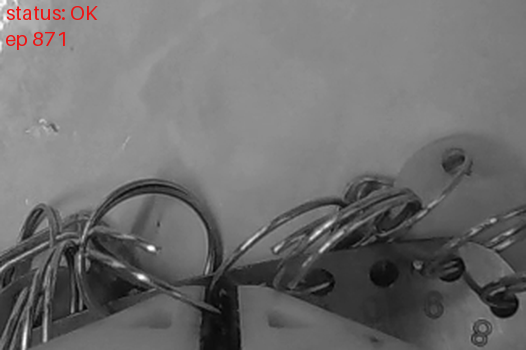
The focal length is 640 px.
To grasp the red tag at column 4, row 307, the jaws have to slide left.
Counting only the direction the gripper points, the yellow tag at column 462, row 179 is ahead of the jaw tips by 1.3 cm.
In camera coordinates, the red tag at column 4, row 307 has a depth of 10.0 cm.
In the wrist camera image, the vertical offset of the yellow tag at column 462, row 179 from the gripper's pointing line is 1.6 cm up.
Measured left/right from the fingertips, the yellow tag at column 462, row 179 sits 3.7 cm right.
